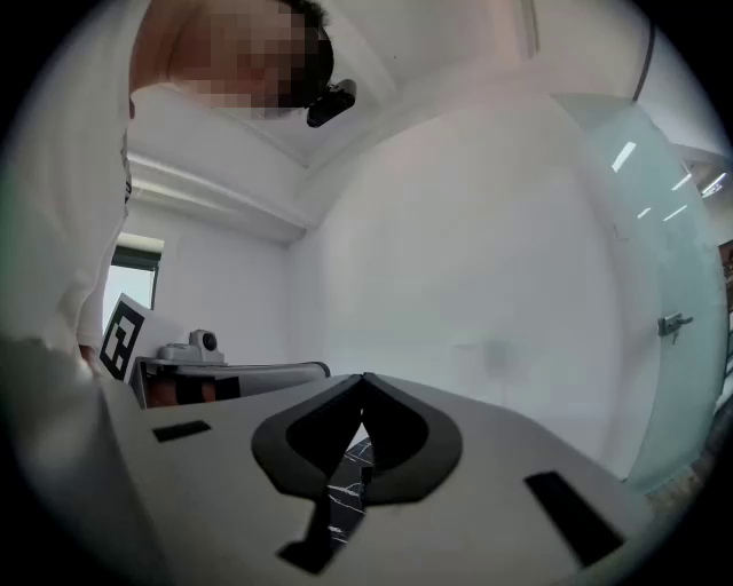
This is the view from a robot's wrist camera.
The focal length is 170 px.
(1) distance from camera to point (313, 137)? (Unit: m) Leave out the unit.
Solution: 1.61
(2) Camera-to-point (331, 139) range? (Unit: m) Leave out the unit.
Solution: 1.54
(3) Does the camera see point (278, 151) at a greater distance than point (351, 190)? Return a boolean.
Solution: true
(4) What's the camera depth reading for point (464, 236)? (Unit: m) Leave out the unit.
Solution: 0.75
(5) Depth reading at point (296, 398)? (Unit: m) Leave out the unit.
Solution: 0.07
